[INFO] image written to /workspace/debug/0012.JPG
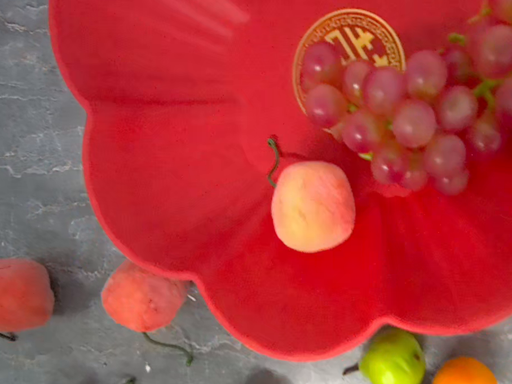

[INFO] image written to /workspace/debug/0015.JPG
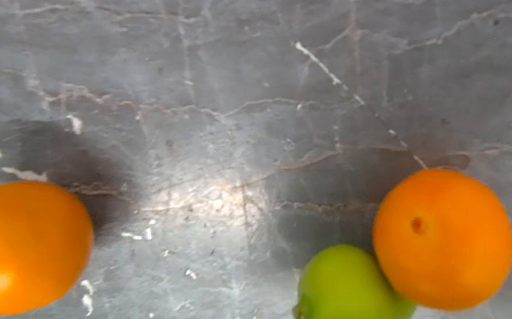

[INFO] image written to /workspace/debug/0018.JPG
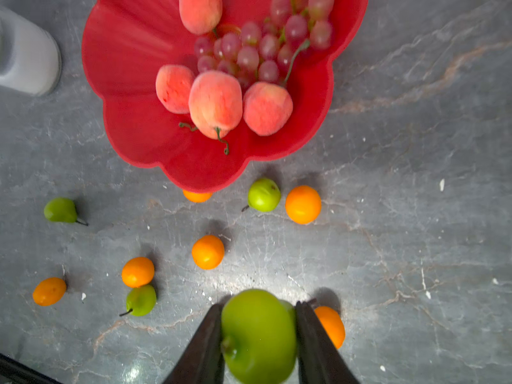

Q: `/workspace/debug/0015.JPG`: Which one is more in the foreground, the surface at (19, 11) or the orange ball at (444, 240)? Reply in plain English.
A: Of the two, the surface at (19, 11) and the orange ball at (444, 240), the one nearest the camera is the orange ball at (444, 240).
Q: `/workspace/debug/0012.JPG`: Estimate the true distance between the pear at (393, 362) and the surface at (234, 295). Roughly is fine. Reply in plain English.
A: The distance from the pear at (393, 362) to the surface at (234, 295) is 0.08m.
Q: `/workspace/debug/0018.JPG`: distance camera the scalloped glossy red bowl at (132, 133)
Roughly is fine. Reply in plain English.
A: The depth at the scalloped glossy red bowl at (132, 133) is 0.22m.
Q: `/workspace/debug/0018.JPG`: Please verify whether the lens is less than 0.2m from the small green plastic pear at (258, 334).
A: Yes
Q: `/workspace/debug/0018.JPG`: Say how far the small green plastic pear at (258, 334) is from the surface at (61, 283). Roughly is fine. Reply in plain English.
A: The direct distance between the small green plastic pear at (258, 334) and the surface at (61, 283) works out to 0.36m.
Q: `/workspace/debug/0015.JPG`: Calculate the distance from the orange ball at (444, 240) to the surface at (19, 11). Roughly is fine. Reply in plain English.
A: distance from the orange ball at (444, 240) to the surface at (19, 11) is roughly 0.12m
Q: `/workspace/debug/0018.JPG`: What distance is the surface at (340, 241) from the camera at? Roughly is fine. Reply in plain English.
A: Relative to the camera, the surface at (340, 241) sits at a depth of 0.20m.
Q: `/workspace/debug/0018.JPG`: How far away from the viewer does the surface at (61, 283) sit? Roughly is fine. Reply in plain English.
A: Judging by eye, the surface at (61, 283) is 0.30m from the camera.
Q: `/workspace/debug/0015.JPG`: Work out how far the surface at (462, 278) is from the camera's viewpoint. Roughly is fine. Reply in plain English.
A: From the lens, the surface at (462, 278) is about 0.08m away.
